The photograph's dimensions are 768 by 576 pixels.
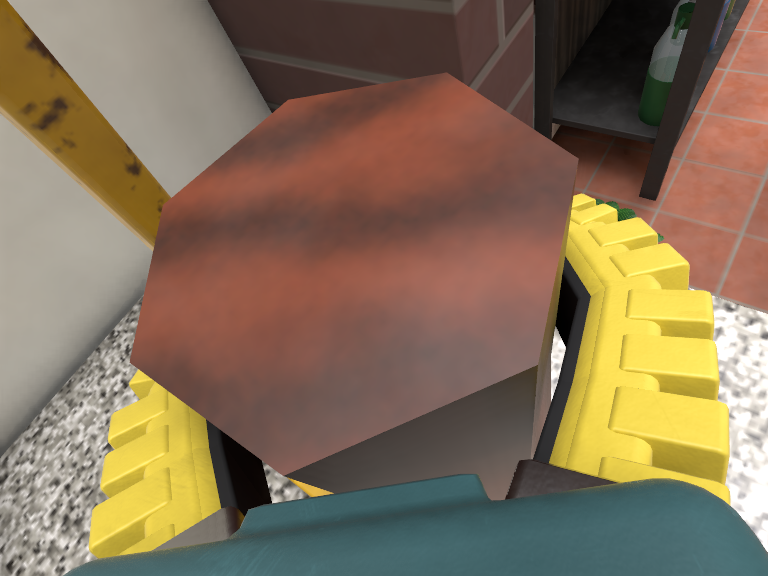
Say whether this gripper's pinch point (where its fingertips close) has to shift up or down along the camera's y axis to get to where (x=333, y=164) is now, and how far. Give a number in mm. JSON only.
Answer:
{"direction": "up", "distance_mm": 21}

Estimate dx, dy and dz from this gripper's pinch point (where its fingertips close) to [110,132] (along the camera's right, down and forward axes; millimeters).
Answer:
(-103, -54, 28)

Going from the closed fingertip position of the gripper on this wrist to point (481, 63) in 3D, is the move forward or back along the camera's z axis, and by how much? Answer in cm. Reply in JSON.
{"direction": "forward", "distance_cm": 22.5}

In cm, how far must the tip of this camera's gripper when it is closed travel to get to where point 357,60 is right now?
32.8

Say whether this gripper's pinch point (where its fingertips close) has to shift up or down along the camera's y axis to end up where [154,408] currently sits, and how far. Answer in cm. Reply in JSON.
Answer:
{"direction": "down", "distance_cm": 2.7}

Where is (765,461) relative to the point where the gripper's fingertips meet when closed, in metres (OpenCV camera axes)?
(0.233, 0.110, 0.149)

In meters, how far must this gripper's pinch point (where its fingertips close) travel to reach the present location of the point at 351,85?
0.35

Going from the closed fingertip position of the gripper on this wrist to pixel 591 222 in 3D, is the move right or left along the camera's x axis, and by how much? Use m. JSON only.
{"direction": "right", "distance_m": 0.044}

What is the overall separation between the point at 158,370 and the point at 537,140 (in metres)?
0.07

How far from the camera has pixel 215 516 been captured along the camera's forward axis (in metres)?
0.07

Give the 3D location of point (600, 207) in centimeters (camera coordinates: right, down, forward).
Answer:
(5.2, -1.9, 11.2)

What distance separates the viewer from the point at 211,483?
7.7 cm

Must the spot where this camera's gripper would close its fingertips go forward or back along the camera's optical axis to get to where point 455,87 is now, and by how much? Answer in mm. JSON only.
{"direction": "back", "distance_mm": 50}

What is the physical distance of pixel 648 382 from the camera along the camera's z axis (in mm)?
67

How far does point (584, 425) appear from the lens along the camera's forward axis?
0.211 feet

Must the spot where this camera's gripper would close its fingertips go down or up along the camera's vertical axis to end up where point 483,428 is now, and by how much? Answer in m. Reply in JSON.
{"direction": "down", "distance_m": 0.025}

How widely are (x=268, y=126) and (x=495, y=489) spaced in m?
0.11

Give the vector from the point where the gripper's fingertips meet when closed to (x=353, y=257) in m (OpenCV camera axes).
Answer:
(-0.009, -0.003, -0.065)

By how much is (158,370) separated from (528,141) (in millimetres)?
71

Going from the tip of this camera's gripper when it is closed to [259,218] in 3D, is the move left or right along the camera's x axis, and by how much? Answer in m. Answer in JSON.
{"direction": "left", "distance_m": 0.027}
